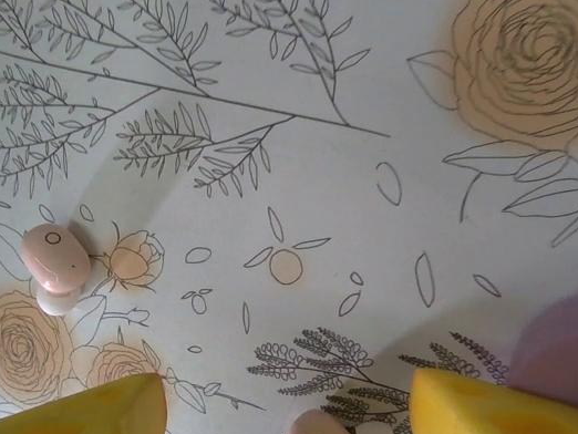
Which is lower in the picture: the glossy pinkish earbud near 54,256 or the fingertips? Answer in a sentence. In the picture, the fingertips appear lower than the glossy pinkish earbud near 54,256.
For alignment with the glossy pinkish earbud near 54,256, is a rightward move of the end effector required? No
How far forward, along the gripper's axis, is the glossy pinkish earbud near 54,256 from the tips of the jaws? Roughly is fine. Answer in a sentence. In the gripper's forward direction, the gap from the tips to the glossy pinkish earbud near 54,256 measures 0.04 m.
